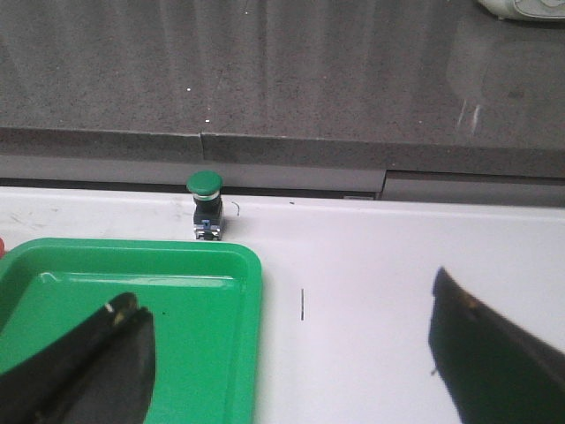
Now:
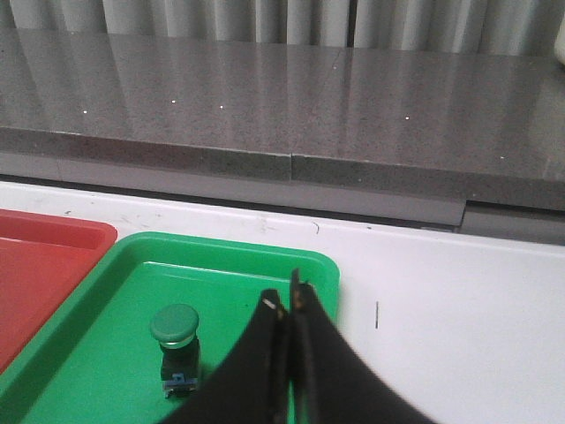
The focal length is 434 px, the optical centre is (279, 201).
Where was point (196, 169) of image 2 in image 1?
[92, 154]
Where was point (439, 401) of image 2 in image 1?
[364, 395]
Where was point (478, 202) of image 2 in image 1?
[398, 171]
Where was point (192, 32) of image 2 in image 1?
out of view
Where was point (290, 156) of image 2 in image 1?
[199, 136]
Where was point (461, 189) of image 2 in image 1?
[381, 159]
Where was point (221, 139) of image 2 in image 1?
[117, 117]
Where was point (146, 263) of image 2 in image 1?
[43, 275]
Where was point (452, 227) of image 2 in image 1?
[374, 194]
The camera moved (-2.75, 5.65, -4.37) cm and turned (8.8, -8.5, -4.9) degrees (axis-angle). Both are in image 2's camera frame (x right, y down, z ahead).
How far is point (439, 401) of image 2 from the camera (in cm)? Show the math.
Match in image 1: (364, 395)
Lens distortion: small
With the camera's turn undone = (364, 395) rotated by (-8.8, 8.5, 4.9) degrees = (422, 503)
Parallax in y = 503 - 401 = 102 px
Pixels from centre = 503 - 201 = 302 px
Depth = (focal length * move down - pixels from centre * move ahead) / parallax = (434 * 5.65 - 302 * (-4.37)) / 102 = (2452.1 - (-1319.74)) / 102 = 3771.84 / 102 = 37.0 cm
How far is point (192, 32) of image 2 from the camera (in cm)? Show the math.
Match in image 1: out of view, so can't triangulate
Estimated depth ≈ 109.0 cm
